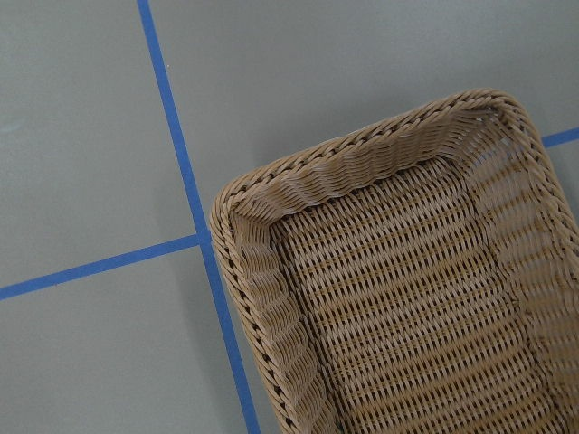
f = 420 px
> So how far is point (115, 119) from point (393, 256), in millimeters?
273
> Checking: how far is point (100, 101) from my camera right now, in millimeters?
379
> what is distance of point (374, 390) to the camera
I need it in millimeters.
338
> Work out how far point (198, 240) is from the camera's viewpoint. I need it in millimeters.
366
> what depth is point (115, 119) at
I need it in millimeters.
377
> Please tell me the depth of point (261, 65) as seen from the camera. I need it in millimeters.
381
